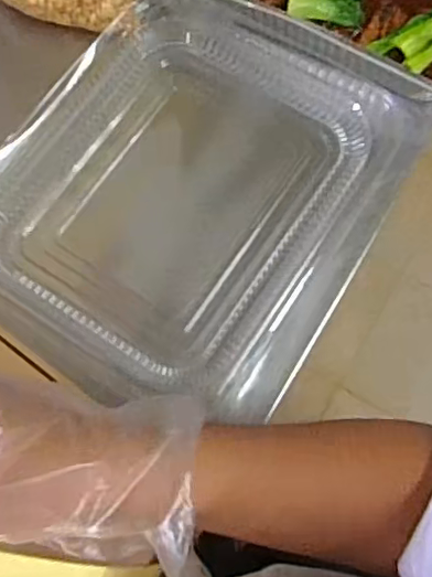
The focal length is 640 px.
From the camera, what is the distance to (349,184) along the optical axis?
0.52 metres

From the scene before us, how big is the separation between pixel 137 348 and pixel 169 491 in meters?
0.24

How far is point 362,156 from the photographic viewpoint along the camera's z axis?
0.53m

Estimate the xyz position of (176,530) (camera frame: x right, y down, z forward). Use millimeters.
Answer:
(-15, 96, 251)

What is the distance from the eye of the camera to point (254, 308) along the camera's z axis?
495 millimetres

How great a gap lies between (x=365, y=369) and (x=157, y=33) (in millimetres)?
1003

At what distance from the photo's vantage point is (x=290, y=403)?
4.462ft

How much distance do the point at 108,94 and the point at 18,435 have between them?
0.39m

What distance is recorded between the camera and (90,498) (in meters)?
0.25

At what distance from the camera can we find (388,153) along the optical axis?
0.53 metres

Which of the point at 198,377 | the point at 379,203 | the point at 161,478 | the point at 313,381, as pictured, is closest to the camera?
the point at 161,478

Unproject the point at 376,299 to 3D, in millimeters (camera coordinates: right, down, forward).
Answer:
(360, 26, 1430)

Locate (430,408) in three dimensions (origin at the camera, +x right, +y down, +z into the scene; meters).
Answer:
(0.465, 0.262, 1.379)

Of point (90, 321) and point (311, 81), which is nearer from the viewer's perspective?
point (90, 321)

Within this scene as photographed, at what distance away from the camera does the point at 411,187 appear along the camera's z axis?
1465mm

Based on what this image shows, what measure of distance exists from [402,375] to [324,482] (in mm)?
1165

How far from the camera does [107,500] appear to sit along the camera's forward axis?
0.25m

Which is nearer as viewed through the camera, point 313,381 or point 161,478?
point 161,478

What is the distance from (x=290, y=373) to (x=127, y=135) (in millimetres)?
249

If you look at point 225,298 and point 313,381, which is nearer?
point 225,298

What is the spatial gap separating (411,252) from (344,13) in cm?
98.2

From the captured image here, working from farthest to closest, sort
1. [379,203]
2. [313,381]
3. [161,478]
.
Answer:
[313,381], [379,203], [161,478]

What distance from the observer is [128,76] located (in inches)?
22.21
